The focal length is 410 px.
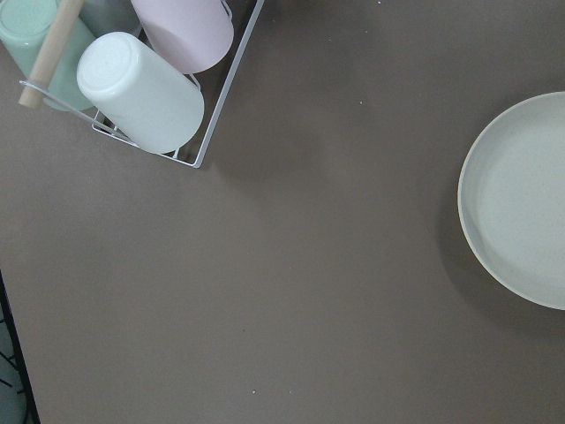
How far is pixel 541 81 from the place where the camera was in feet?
1.331

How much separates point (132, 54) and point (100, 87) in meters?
0.033

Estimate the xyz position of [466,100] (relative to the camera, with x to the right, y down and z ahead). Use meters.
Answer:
(0.185, -0.115, 0.414)

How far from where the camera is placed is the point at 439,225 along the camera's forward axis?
40.8cm

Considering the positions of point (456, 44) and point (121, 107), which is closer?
point (121, 107)

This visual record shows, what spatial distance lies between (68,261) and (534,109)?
50.7cm

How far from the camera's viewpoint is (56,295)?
18.06 inches

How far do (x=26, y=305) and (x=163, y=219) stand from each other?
0.188m

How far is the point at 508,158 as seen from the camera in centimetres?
40.1

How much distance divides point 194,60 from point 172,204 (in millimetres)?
161

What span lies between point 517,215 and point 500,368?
14.8 centimetres

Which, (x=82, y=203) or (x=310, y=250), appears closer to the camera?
(x=310, y=250)

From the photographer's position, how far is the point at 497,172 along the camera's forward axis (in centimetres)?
40.1

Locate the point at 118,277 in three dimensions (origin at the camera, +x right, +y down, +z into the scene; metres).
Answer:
(-0.180, 0.069, 0.450)

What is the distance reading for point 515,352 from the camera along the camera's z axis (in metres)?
0.388

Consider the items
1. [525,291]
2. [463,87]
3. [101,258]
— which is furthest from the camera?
[101,258]

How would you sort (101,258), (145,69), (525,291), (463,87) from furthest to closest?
1. (101,258)
2. (463,87)
3. (525,291)
4. (145,69)

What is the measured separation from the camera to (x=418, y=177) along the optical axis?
1.359 feet

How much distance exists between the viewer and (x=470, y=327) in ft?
1.298

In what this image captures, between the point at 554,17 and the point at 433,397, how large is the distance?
39.5cm

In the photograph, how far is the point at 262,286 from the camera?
0.426m

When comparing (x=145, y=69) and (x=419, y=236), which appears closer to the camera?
(x=145, y=69)

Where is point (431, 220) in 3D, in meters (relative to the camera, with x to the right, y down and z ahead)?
(0.148, 0.006, 0.409)
